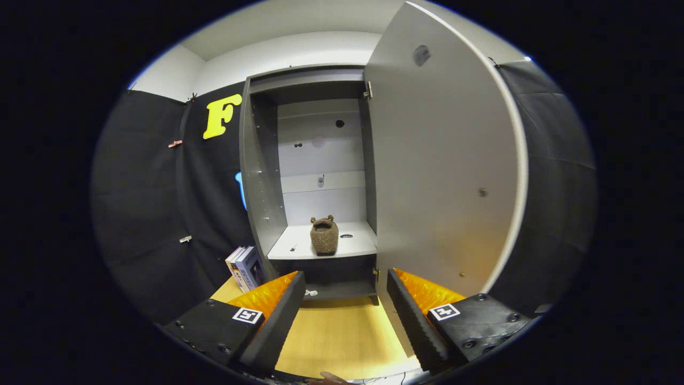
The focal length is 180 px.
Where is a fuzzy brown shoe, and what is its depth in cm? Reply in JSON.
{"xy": [324, 236], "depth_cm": 46.6}
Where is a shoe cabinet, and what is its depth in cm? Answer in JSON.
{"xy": [316, 176], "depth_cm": 69.0}
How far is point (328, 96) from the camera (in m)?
0.56
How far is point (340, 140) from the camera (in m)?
0.67
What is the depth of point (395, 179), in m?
0.33
